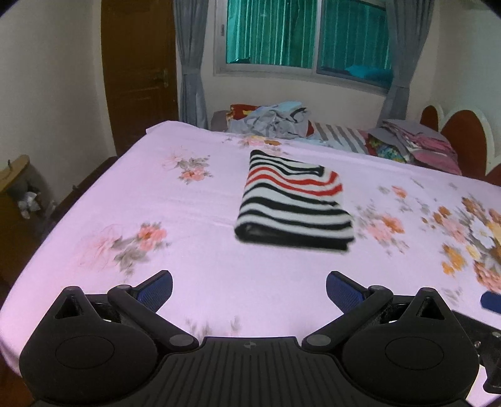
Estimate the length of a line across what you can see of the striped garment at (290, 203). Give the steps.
Real size ≈ 22.2 cm
Edge pixels: (243, 194), (352, 217)
Size in the image = sqrt((352 - 243)^2 + (217 - 194)^2) = 111 px
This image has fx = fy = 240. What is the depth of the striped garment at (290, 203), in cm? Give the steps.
Distance = focal length * real size / size in the image = 240 * 22.2 / 111 = 48.0 cm
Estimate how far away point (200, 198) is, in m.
0.511
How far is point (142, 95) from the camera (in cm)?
185.5
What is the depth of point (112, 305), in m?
0.078
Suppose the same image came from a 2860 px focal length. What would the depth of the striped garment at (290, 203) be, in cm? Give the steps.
Distance = focal length * real size / size in the image = 2860 * 22.2 / 111 = 572.0 cm
